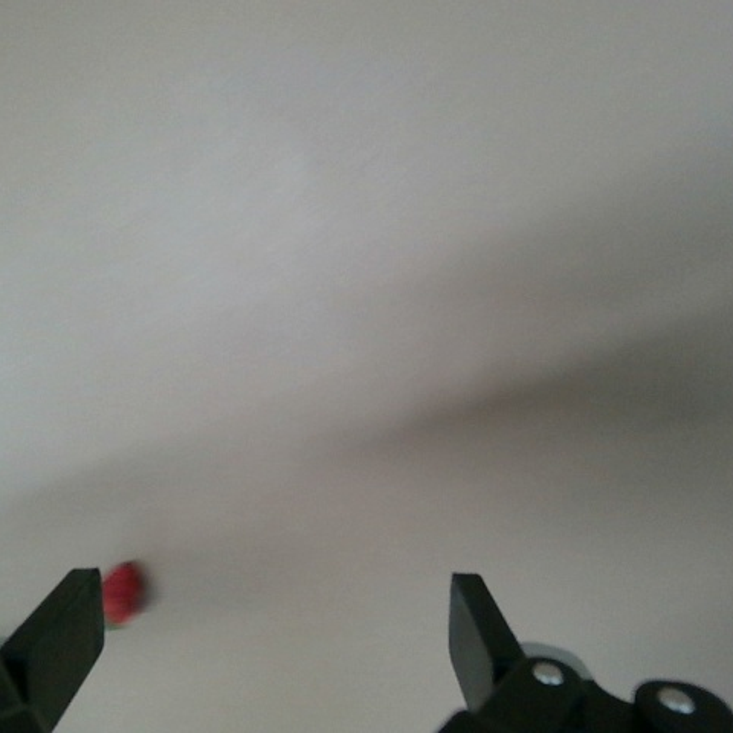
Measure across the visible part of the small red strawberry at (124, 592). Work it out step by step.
Physical size ≈ 4.0 cm
Edges: (124, 562), (124, 623)
Apparent size = 623 - 562 = 61 px
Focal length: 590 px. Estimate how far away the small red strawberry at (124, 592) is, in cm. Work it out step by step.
Distance from the camera = focal length · physical size / apparent size = 590 · 4.0 / 61 = 38.7 cm
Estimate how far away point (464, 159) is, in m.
0.28
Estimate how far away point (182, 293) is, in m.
0.32
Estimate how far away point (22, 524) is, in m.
0.38
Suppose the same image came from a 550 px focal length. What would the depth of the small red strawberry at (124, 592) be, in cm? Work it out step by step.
Distance from the camera = focal length · physical size / apparent size = 550 · 4.0 / 61 = 36.1 cm
